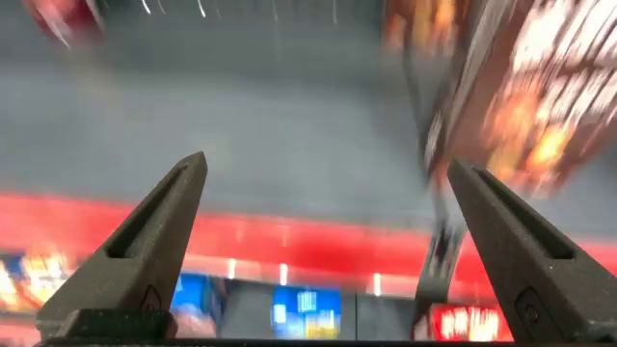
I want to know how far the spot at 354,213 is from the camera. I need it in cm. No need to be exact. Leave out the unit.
22
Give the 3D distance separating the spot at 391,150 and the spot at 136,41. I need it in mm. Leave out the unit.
316
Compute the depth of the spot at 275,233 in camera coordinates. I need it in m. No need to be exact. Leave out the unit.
0.21
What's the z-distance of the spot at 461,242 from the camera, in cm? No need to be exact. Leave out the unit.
20
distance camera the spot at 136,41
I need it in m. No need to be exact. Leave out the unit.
0.36
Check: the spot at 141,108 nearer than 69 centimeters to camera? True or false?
True.
